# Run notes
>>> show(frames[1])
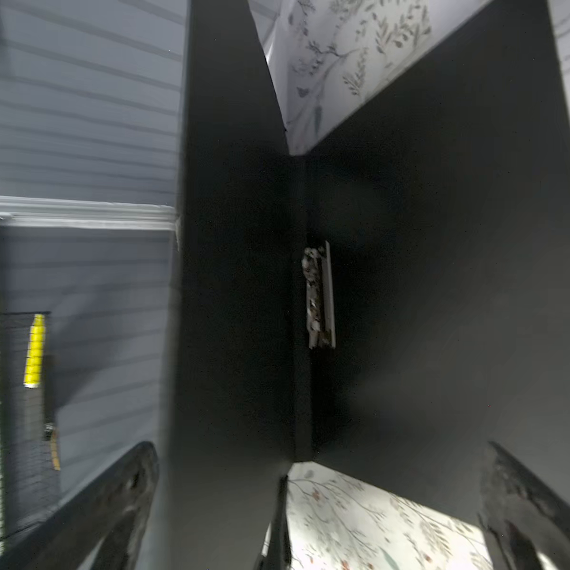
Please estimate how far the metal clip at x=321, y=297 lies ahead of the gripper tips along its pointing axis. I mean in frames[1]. Roughly 23.5 centimeters.
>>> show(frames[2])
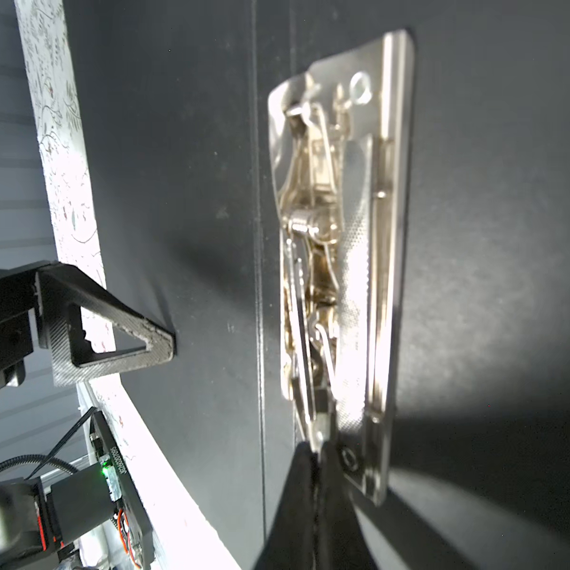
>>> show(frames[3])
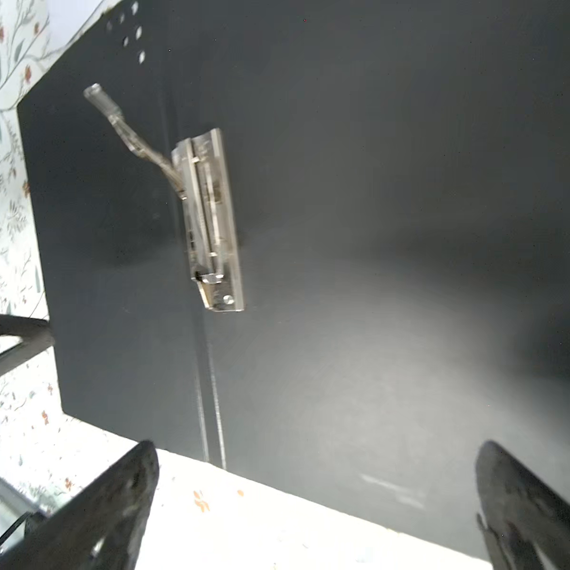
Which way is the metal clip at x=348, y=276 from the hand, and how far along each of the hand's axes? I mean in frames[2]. Move 0.8 centimeters to the right, 5.3 centimeters up and 0.7 centimeters forward.
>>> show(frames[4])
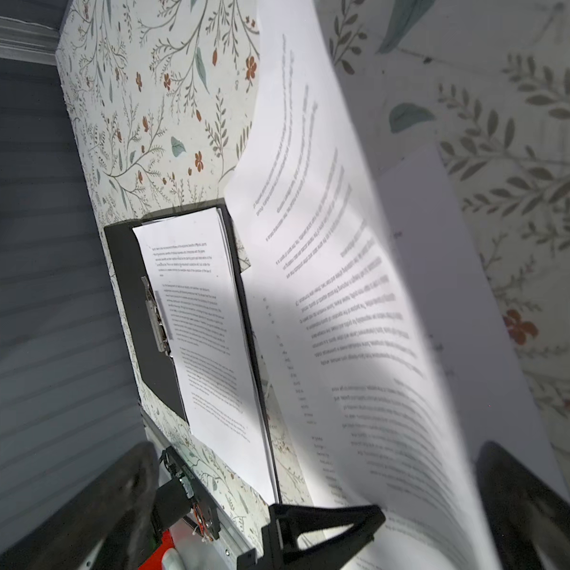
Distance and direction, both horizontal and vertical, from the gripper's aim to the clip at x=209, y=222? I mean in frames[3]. Roughly 6.6 centimeters to the left and 2.6 centimeters up.
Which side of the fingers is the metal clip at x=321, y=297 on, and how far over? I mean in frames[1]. Estimate: 0.5 centimeters to the right.
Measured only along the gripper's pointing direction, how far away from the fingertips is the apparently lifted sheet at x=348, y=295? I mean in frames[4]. Approximately 11.2 centimeters.
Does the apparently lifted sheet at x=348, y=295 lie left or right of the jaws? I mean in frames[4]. Right!
